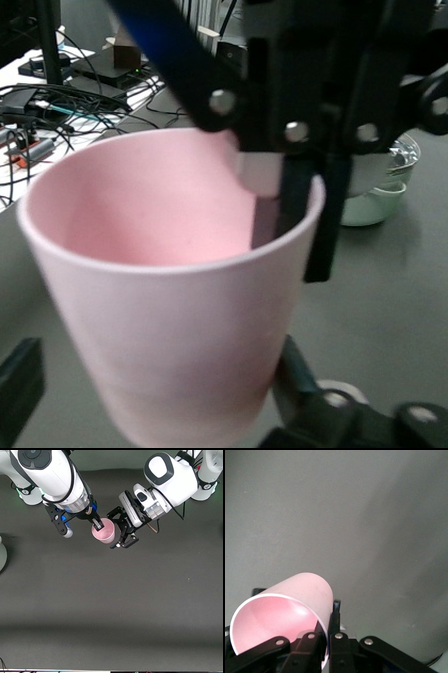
Operator: In 3D, how far are the fingertips from the cup at (170, 300) in centimetres? Number only.
Robot: 8.5
